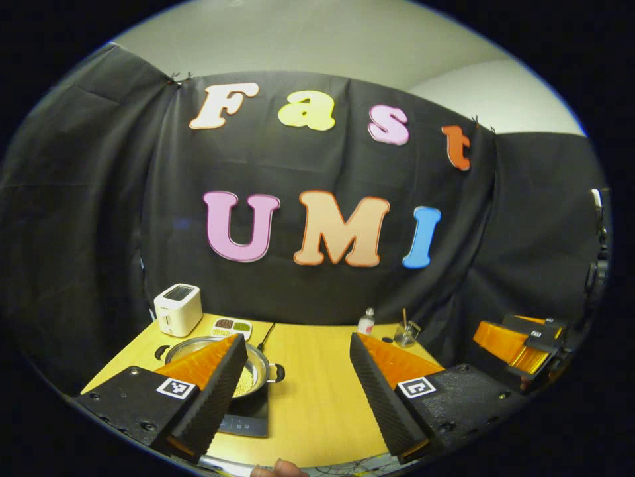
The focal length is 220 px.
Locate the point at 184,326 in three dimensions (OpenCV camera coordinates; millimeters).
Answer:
(-463, 356, 576)

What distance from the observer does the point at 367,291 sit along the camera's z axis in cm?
84.6

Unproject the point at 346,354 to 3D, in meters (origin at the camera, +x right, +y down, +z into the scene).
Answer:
(0.116, 0.478, 0.665)

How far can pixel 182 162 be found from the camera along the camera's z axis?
0.681m

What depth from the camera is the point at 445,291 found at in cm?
87.0

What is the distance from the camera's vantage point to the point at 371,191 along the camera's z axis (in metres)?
0.760

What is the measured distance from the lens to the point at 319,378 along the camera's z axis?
1.696ft

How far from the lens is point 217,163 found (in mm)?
698

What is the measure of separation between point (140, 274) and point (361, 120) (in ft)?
4.061

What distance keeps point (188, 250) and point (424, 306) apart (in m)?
1.111

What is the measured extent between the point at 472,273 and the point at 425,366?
3.389 feet

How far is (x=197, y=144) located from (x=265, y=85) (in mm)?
412

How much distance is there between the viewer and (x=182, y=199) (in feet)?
2.327

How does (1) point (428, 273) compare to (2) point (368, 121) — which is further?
(1) point (428, 273)

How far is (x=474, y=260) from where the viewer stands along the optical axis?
2.709ft

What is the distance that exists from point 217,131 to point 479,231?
1250 millimetres

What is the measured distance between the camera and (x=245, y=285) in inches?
31.42

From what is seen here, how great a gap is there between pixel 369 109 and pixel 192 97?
31.16 inches

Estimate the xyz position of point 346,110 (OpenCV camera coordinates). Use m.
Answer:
(0.131, -0.575, 0.697)

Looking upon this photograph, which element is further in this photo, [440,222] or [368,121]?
[440,222]
